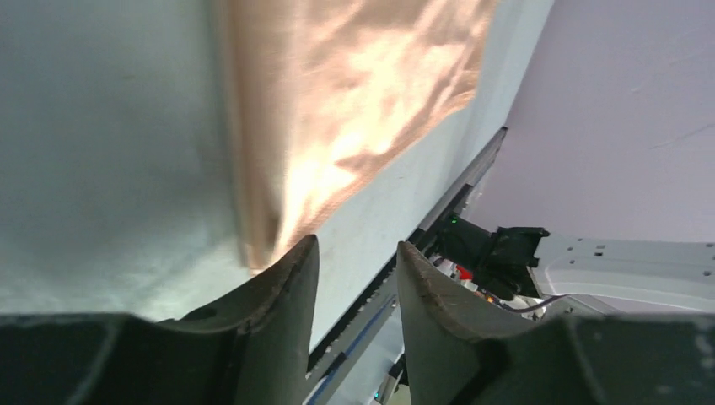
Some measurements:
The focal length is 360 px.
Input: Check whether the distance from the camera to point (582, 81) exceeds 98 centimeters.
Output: No.
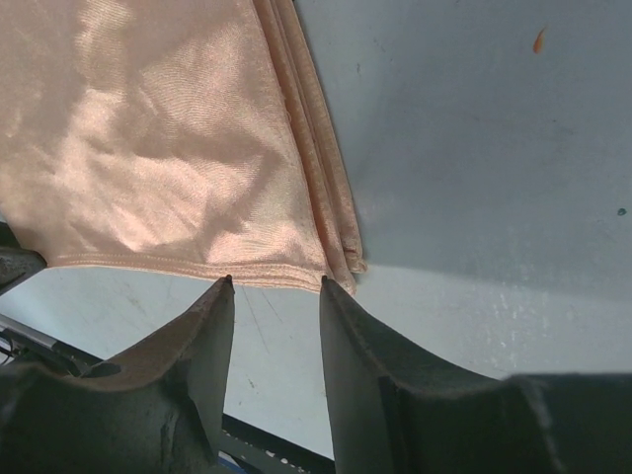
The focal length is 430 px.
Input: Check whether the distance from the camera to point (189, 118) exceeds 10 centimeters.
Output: Yes.
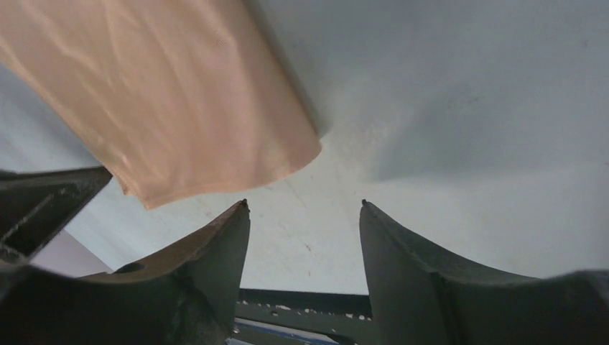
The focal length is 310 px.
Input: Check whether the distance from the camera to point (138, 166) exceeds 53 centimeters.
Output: No.
